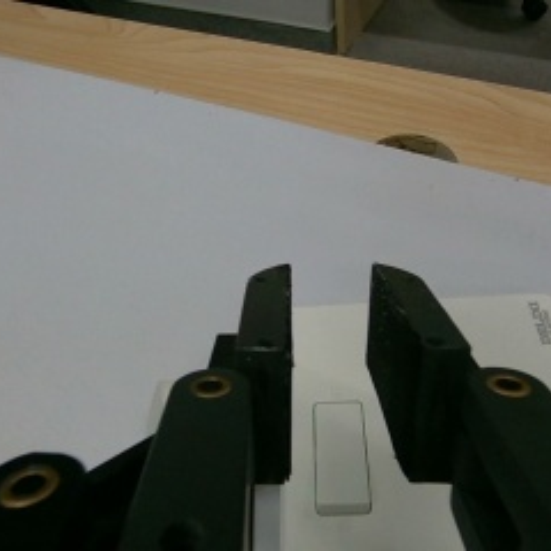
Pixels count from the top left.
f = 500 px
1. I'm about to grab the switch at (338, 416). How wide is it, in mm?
13 mm
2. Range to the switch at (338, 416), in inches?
About 5.5 in.
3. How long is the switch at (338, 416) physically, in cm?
Best guess, 2.9 cm.
